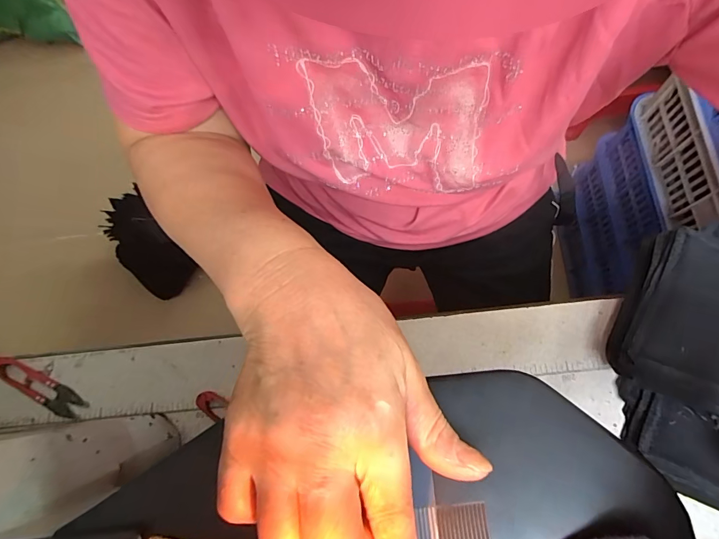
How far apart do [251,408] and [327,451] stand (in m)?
0.037

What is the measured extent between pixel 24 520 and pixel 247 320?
16.6cm

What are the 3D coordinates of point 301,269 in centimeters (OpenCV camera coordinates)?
(-2.6, 0.0, 18.9)

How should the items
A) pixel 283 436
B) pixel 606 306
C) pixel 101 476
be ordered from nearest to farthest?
pixel 283 436 → pixel 101 476 → pixel 606 306

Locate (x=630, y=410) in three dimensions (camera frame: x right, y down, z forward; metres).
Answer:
(0.244, 0.126, 0.338)

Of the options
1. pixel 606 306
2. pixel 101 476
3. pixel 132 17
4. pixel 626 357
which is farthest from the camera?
pixel 606 306

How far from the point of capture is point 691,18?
17.8cm

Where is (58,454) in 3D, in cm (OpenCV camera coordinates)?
(-19.1, 11.7, 26.7)

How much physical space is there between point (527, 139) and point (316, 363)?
199 mm

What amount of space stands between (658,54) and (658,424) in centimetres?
29.2

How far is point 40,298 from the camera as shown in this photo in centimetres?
135.9

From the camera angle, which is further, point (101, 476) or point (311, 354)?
point (101, 476)

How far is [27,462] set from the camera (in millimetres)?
247

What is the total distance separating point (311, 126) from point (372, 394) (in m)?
0.195

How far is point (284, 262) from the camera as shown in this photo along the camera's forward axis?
19.2 centimetres

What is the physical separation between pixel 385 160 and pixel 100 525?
11.02 inches

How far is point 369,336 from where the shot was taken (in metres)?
0.173

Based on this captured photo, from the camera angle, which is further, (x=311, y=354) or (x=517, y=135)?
(x=517, y=135)

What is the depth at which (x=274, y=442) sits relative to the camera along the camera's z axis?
15.7 cm

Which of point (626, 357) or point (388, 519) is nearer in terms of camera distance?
point (388, 519)

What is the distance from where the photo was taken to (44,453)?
0.851 feet

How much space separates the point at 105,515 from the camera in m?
0.197

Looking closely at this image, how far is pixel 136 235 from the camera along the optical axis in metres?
1.100
